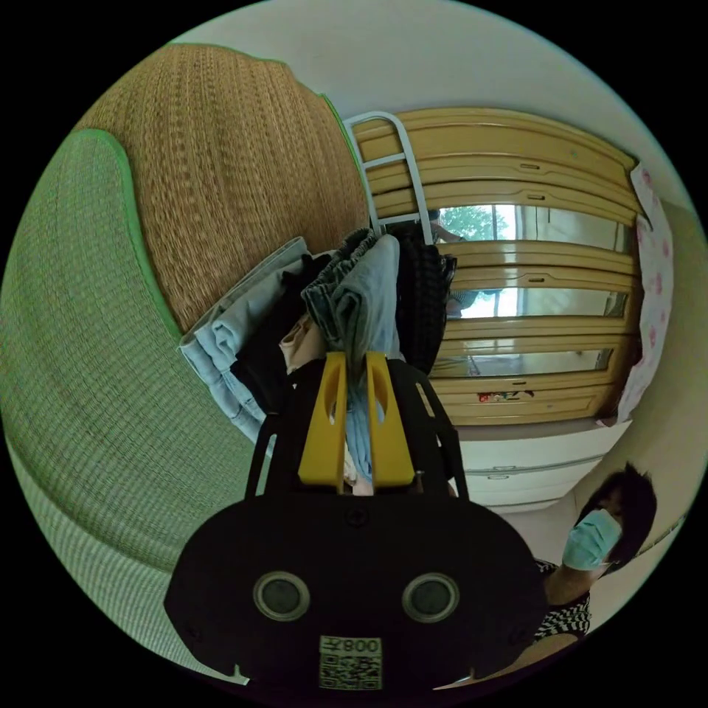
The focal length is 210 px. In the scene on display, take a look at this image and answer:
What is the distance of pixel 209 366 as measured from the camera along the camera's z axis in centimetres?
19.1

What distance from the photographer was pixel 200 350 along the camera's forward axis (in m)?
0.181

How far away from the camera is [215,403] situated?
0.204m

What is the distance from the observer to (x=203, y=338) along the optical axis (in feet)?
0.578
